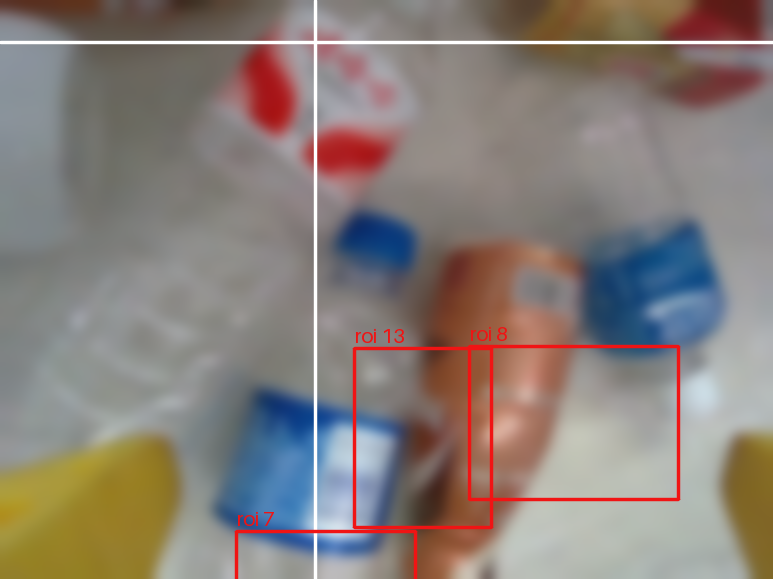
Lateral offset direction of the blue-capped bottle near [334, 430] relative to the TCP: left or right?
Left
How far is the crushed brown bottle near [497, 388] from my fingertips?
~10.8 cm
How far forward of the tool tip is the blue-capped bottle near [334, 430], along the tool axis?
~6.3 cm
